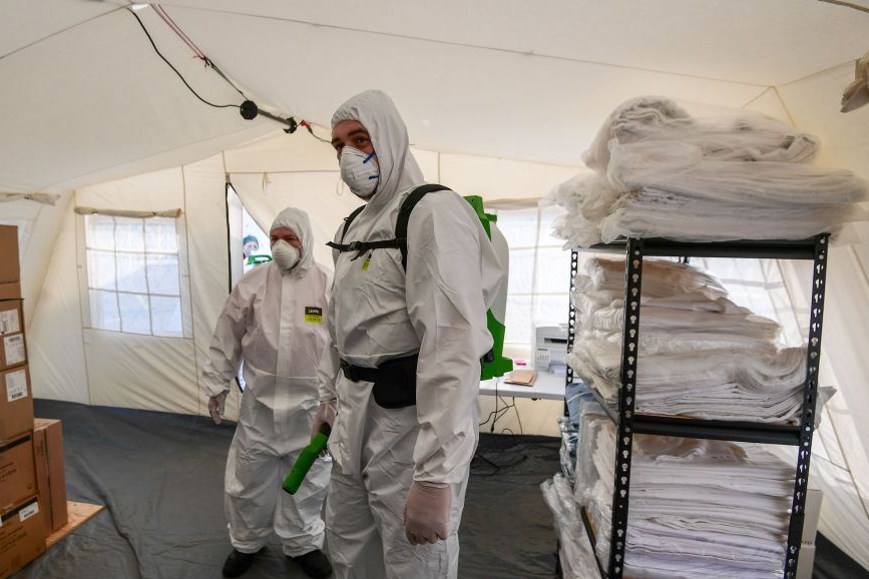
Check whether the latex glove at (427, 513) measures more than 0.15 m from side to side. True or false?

false

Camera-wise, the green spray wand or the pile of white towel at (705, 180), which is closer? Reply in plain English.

The pile of white towel is closer.

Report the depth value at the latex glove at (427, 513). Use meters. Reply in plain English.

It's 1.46 m away.

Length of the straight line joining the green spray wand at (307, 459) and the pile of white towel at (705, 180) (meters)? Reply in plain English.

Roughly 1.38 m in a straight line.

